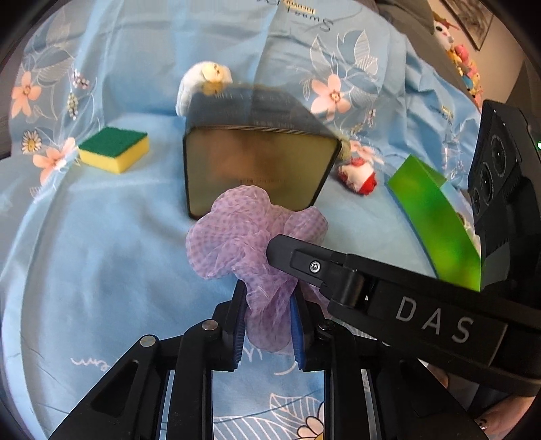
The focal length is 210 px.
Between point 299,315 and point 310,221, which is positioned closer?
point 299,315

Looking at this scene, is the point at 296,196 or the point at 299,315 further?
the point at 296,196

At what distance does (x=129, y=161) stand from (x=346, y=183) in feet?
0.919

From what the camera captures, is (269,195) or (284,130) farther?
(269,195)

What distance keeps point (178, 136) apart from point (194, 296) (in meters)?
0.227

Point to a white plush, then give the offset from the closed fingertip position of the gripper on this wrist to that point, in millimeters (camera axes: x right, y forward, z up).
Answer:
(204, 78), offset (-75, 61, 216)

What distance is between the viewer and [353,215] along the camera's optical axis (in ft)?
0.777

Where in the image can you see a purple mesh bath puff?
(250, 234)

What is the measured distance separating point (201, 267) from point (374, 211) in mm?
235

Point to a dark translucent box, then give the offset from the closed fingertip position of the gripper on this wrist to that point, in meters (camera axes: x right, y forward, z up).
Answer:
(257, 169), offset (-0.008, 0.026, 0.082)

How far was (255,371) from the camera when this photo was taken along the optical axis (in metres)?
0.119

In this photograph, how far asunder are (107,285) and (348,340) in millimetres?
166

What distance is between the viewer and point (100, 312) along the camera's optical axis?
0.356 feet

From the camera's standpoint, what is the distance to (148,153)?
22.2 centimetres

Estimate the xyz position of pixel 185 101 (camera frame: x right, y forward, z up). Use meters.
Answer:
(-0.105, 0.213, 0.164)

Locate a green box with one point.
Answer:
[436, 220]

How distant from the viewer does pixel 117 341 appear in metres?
0.102

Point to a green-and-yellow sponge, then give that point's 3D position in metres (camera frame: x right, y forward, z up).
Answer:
[115, 152], at (-0.174, 0.178, 0.089)

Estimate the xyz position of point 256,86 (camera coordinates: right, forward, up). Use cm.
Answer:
(-1.4, 20.2, 16.9)

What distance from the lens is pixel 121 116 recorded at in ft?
0.825

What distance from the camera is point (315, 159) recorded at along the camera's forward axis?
162mm

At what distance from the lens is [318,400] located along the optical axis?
0.110 m
